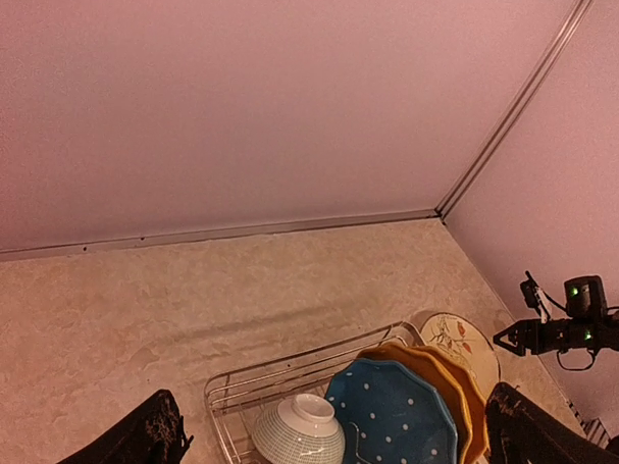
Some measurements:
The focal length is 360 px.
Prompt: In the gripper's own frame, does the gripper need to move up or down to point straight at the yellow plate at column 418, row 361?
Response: down

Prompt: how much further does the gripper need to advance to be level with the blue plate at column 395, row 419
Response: about 170 mm

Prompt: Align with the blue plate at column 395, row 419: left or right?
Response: right

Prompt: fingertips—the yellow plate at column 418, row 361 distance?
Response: about 310 mm

